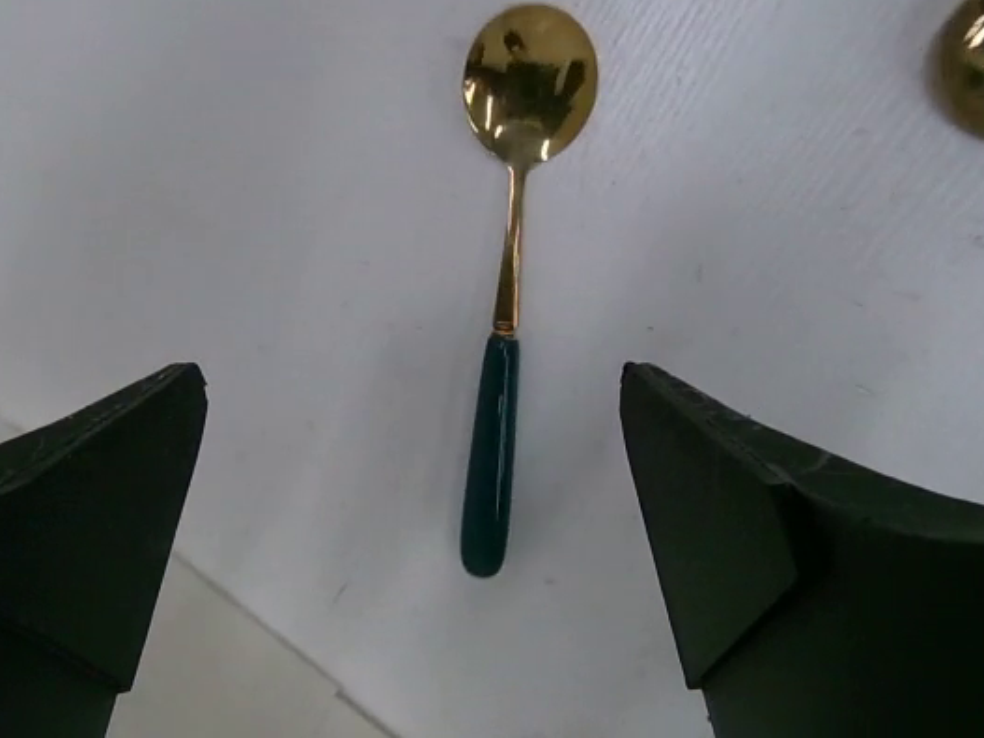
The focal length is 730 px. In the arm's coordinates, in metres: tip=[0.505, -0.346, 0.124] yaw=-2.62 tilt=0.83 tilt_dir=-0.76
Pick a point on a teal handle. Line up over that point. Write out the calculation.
Teal handle: at (493, 439)
Where the gripper would land: (504, 320)
Error right in the image ≈ -0.002 m
Error up in the image ≈ -0.040 m
Image right, in the arm's axes = (cos(yaw), sin(yaw)) = (cos(-2.62), sin(-2.62)) = (-0.867, -0.498)
Image up, in the arm's axes = (-sin(yaw), cos(yaw)) = (0.498, -0.867)
Move = error right · image right + error up · image up = -0.002 · (-0.867, -0.498) + (-0.040) · (0.498, -0.867) = (-0.018, 0.036) m
Goal = tip + move = (0.505, -0.346) + (-0.018, 0.036) = (0.487, -0.310) m
Distance to move = √((-0.018)² + 0.036²) = 0.040 m
Lined up before the move (within 0.02 m)? 0.040 ≥ 0.02, so no
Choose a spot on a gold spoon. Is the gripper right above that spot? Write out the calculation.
Gold spoon: at (983, 45)
Where the gripper would land: (504, 320)
Error right in the image ≈ 0.127 m
Error up in the image ≈ 0.077 m
Image right, in the arm's axes = (cos(yaw), sin(yaw)) = (cos(-2.62), sin(-2.62)) = (-0.867, -0.498)
Image up, in the arm's axes = (-sin(yaw), cos(yaw)) = (0.498, -0.867)
Move = error right · image right + error up · image up = 0.127 · (-0.867, -0.498) + 0.077 · (0.498, -0.867) = (-0.072, -0.130) m
Goal = tip + move = (0.505, -0.346) + (-0.072, -0.130) = (0.433, -0.476) m
Distance to move = √((-0.072)² + (-0.130)²) = 0.149 m
Lined up (within 0.02 m)? 0.149 ≥ 0.02, so no
